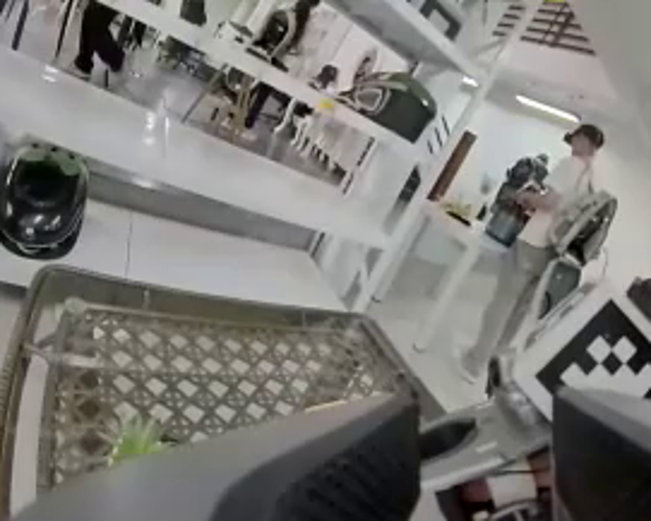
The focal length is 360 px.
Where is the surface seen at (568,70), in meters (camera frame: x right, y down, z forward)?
(2.884, -2.436, 3.412)

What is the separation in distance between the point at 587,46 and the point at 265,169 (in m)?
4.293

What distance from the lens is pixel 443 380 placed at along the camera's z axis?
194.5cm

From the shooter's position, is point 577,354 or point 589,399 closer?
point 589,399

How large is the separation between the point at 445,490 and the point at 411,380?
56.5 centimetres

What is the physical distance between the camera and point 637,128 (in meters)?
2.944

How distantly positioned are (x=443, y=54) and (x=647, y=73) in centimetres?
295.6

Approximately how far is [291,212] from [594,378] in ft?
4.409

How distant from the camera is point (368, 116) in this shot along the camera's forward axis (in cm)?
136.6

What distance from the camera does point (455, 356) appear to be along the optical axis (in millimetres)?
2218

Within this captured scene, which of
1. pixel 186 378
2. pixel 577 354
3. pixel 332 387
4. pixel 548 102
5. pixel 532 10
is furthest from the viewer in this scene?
pixel 548 102

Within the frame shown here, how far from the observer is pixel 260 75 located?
3.536ft

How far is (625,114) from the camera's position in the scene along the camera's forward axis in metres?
3.032

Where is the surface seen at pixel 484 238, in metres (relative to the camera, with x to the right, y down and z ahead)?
(0.930, -0.121, 2.007)

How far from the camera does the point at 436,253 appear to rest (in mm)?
3000

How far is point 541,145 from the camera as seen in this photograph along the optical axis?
4.360 m

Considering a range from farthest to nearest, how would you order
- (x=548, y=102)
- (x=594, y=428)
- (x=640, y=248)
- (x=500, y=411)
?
(x=548, y=102), (x=640, y=248), (x=500, y=411), (x=594, y=428)

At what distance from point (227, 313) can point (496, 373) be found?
1.783 feet

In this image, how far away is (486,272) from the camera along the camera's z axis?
3346 mm

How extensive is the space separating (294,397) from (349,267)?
156.3 centimetres

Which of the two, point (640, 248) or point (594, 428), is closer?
point (594, 428)

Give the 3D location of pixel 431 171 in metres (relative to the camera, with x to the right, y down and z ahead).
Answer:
(0.440, -0.386, 1.485)

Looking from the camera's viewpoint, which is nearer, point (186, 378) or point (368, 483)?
point (368, 483)
